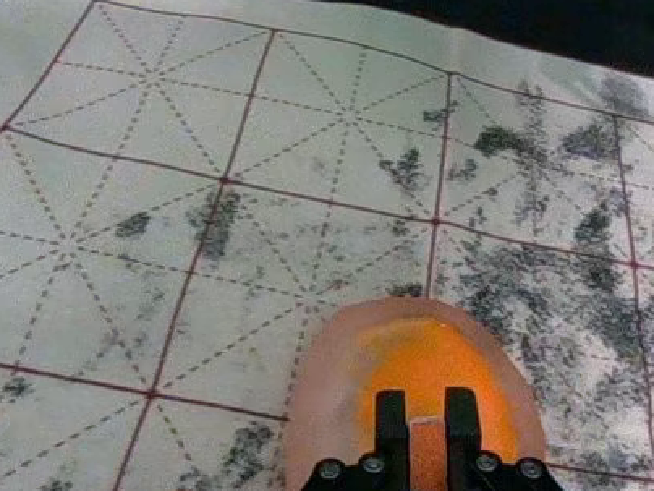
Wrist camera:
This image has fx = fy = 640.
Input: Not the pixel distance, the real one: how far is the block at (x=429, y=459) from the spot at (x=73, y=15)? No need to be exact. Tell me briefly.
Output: 0.30 metres
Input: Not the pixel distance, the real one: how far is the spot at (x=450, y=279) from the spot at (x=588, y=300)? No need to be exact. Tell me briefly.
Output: 0.07 metres
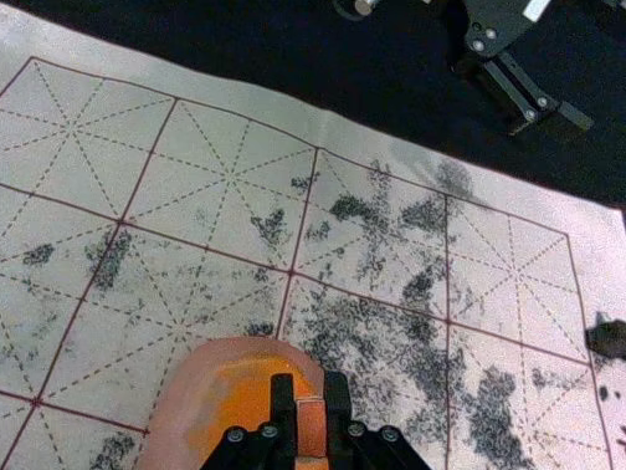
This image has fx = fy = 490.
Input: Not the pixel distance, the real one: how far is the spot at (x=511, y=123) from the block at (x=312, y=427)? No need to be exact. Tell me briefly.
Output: 0.19 metres
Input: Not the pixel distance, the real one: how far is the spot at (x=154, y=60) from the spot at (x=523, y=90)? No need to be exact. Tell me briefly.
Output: 0.24 metres
